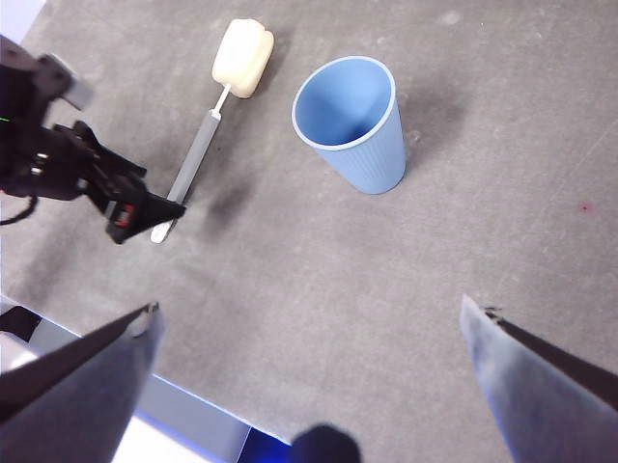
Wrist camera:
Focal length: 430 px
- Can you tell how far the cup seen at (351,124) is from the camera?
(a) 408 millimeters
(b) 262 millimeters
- (a)
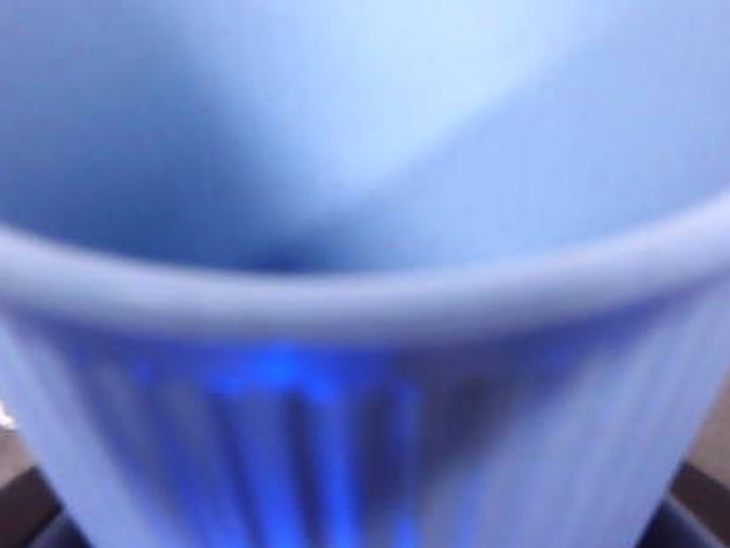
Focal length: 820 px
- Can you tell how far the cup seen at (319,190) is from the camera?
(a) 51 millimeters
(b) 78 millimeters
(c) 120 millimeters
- (c)
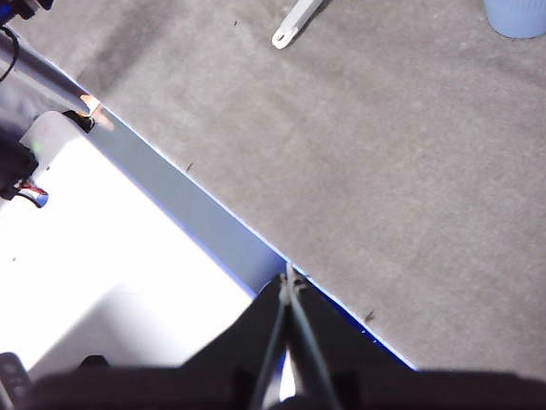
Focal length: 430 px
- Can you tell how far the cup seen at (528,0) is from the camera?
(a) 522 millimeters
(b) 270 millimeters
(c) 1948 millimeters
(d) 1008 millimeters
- (b)
